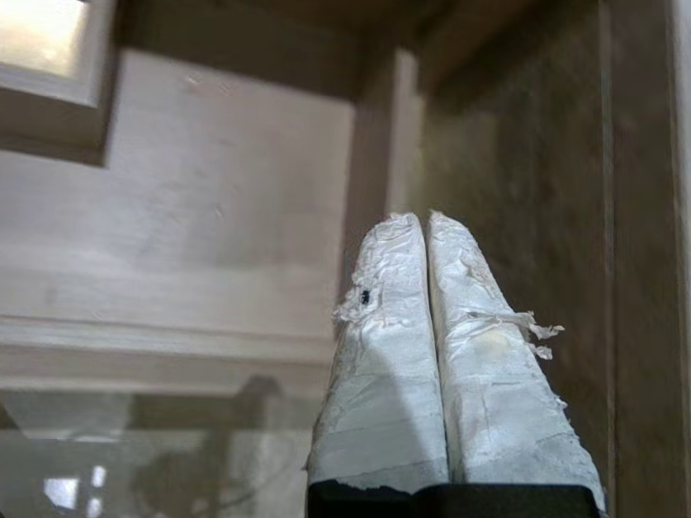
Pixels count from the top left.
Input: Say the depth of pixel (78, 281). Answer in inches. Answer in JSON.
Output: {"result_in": 18.6}
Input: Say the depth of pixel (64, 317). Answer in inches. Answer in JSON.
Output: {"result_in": 18.5}
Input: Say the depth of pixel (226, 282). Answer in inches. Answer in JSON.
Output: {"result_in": 20.5}
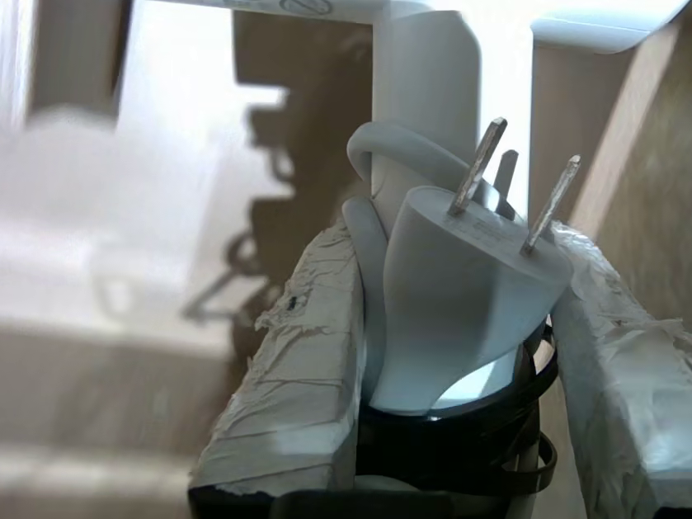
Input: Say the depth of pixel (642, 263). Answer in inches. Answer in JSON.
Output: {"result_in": 13.1}
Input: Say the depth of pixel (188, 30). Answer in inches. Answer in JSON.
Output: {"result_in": 11.8}
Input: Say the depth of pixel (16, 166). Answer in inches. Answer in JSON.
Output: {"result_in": 12.2}
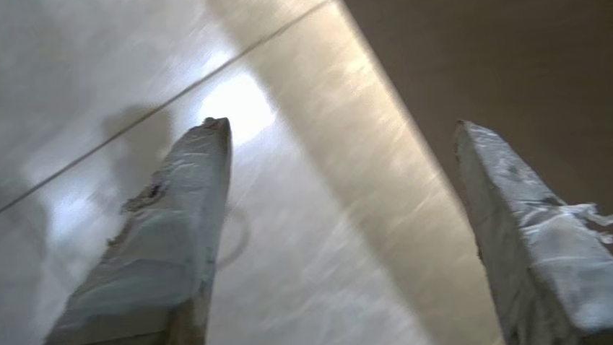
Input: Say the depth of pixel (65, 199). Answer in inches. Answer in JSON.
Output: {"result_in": 19.6}
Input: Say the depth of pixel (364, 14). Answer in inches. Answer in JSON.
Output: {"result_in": 12.6}
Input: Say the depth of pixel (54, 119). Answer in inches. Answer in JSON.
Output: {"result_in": 19.2}
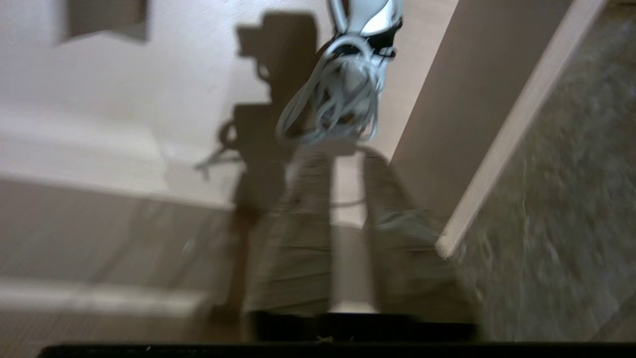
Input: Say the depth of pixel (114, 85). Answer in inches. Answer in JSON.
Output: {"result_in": 9.2}
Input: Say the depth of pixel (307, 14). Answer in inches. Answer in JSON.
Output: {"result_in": 9.4}
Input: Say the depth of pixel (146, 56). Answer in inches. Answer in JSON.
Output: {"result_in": 9.3}
